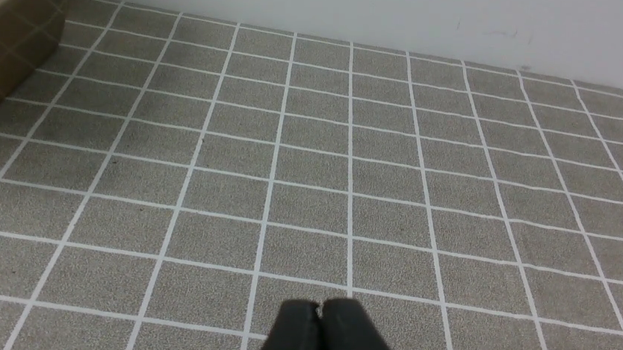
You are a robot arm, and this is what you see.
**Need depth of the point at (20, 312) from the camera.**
Roughly 29.6 cm

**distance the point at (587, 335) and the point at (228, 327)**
Roughly 18.3 cm

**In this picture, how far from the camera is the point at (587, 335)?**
Roughly 34.9 cm

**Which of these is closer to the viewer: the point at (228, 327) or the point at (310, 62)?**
The point at (228, 327)

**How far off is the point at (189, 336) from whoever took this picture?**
Roughly 30.2 cm

